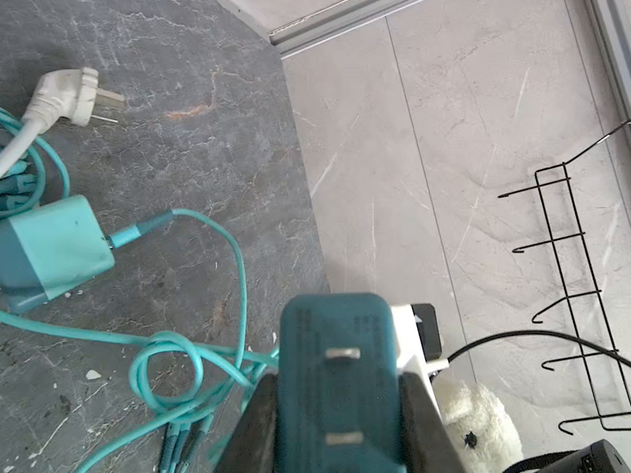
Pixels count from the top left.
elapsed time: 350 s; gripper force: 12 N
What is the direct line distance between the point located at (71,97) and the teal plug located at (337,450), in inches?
9.6 in
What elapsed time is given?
350 s
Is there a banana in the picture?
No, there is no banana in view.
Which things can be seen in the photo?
Teal cables, a teal charger, plugs, a black wire rack, a fluffy white toy
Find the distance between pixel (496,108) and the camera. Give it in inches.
21.2 in
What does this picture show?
A gripper holds a teal plug with two metal prongs above a dark grey surface with teal cables and a charger, beside pale tiles, a black wire rack and a fluffy white toy.
